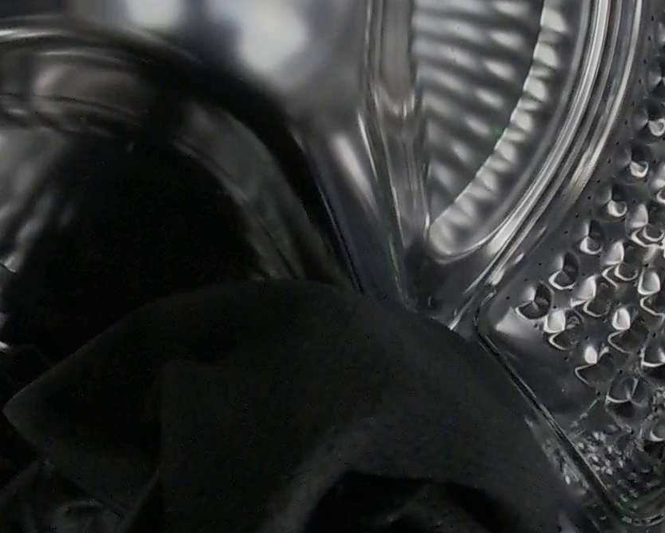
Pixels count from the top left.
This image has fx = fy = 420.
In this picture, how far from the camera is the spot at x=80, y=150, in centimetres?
about 14.4 centimetres
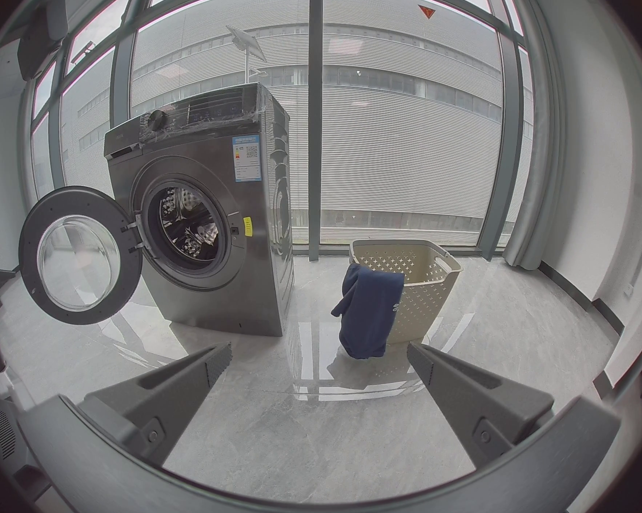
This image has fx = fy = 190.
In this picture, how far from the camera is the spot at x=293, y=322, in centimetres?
about 80.8 centimetres
